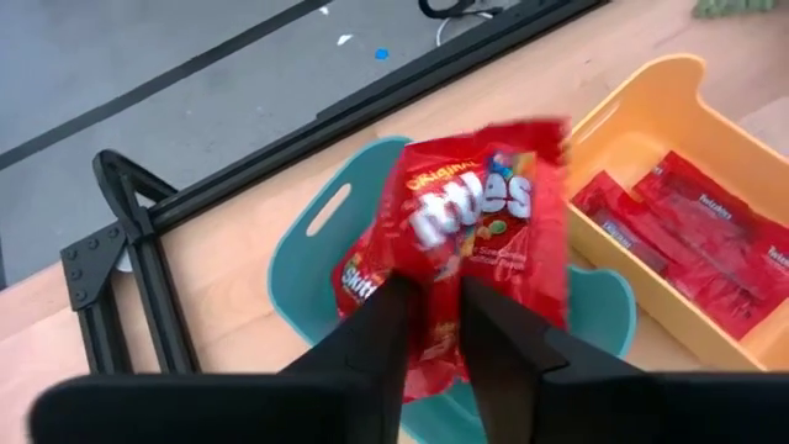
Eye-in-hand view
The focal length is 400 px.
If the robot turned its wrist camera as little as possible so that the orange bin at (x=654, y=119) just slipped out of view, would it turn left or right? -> left
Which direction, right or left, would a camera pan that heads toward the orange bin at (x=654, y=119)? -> right
